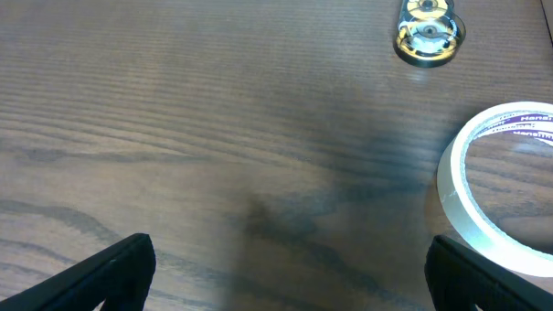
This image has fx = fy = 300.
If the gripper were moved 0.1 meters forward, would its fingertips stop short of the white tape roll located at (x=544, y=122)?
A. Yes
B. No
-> B.
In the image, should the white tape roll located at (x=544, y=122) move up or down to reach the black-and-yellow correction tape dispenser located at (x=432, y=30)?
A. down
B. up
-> B.
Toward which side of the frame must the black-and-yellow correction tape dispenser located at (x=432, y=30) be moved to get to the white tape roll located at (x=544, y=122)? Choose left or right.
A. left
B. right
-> B.
